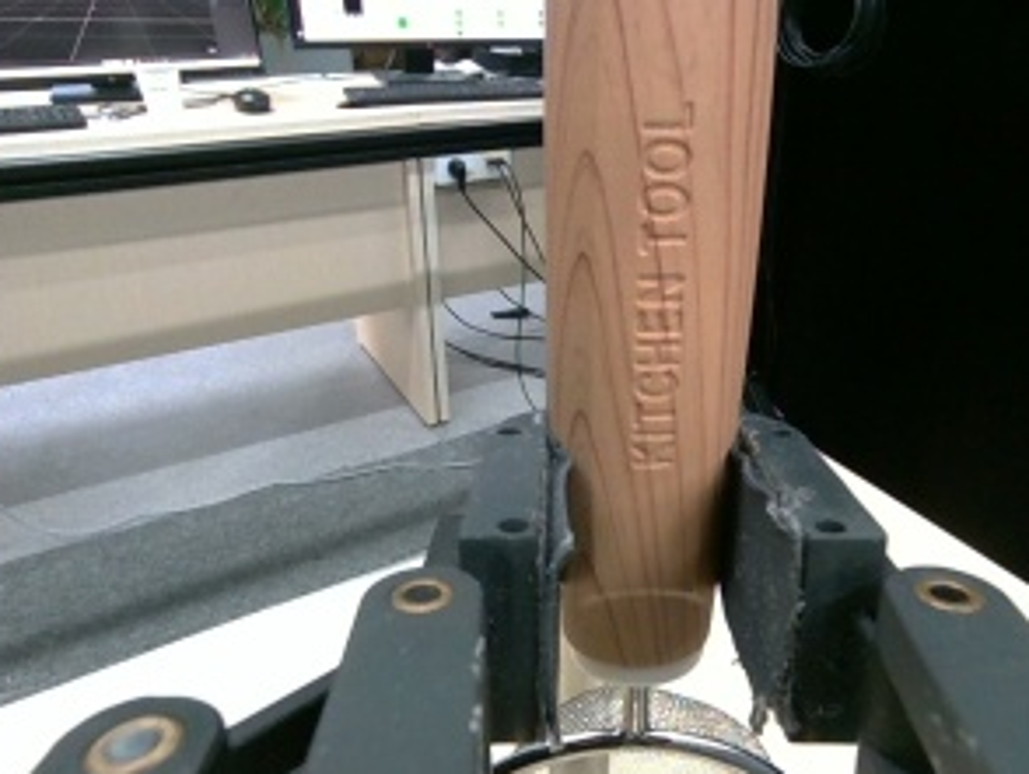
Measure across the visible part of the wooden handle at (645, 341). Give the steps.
Real span ≈ 2.4 cm
Edge pixels: (551, 341), (747, 341)
Span in the image = 747 - 551 = 196 px
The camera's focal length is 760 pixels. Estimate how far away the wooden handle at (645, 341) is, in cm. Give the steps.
Distance from the camera = focal length · real span / span in the image = 760 · 2.4 / 196 = 9.3 cm
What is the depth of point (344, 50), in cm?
195.0
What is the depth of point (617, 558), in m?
0.098
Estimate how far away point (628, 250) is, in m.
0.085
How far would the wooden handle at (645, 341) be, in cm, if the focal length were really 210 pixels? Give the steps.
Distance from the camera = focal length · real span / span in the image = 210 · 2.4 / 196 = 2.6 cm
